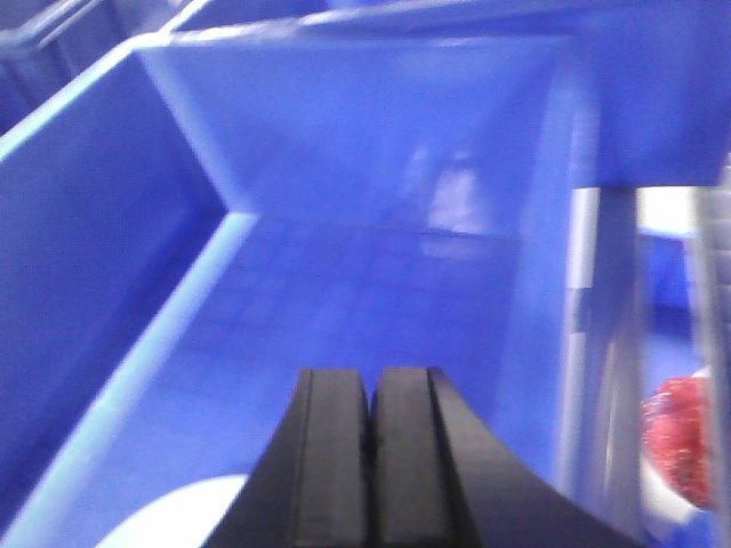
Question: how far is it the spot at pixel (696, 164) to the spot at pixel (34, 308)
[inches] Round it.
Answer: About 19 in

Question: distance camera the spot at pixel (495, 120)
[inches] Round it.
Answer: About 16 in

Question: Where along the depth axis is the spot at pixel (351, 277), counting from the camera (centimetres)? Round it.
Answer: About 48 cm

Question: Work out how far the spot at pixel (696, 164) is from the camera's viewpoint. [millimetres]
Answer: About 437 mm

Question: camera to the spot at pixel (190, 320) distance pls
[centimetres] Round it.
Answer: About 48 cm

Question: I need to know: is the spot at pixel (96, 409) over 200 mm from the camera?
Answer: Yes

